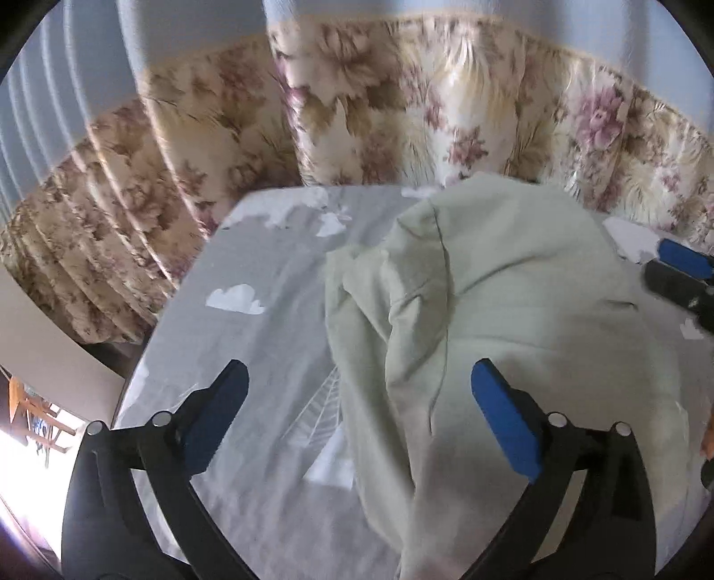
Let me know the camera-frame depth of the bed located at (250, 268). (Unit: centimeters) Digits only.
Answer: 29.6
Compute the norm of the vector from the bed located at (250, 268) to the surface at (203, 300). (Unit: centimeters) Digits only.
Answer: 6.7
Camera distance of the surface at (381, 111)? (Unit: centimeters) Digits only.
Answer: 37.0
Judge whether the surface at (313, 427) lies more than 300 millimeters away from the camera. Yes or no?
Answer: No.
